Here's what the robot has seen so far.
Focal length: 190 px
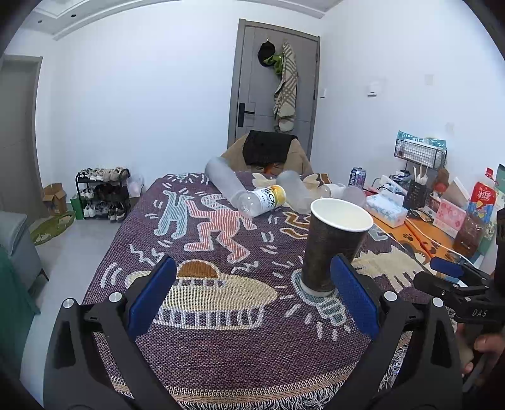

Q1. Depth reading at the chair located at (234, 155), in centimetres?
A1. 122 centimeters

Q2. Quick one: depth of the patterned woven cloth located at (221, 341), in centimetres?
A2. 19 centimeters

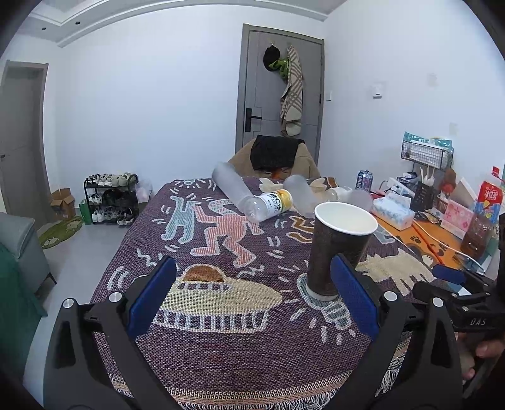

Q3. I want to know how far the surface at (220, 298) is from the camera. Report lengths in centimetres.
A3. 26 centimeters

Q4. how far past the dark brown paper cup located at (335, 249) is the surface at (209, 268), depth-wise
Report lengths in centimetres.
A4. 11 centimeters

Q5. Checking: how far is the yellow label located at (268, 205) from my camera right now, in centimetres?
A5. 47 centimeters

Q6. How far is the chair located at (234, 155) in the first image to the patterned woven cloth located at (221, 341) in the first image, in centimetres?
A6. 114 centimeters

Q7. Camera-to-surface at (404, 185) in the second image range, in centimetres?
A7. 72 centimeters

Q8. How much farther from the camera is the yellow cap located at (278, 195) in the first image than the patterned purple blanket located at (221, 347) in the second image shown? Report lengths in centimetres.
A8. 33 centimeters

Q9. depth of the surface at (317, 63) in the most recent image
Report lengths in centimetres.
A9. 162 centimeters

